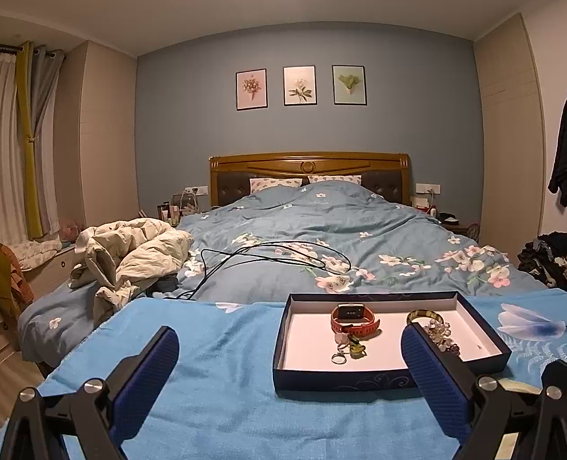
Depth of point <334, 124> from the viewer?
A: 8.18 meters
B: 2.34 meters
C: 1.25 meters
D: 4.37 meters
Answer: B
Is point <333, 401> more in the foreground than point <158, 66>?
A: Yes
B: No
Answer: A
Give me the range from the camera to point <437, 308>.
A: 0.71 meters
B: 0.41 meters
Answer: B
how much behind point <83, 274> is point <513, 237>
A: 1.01 meters
B: 3.24 meters
C: 5.82 meters
D: 1.81 meters
Answer: A
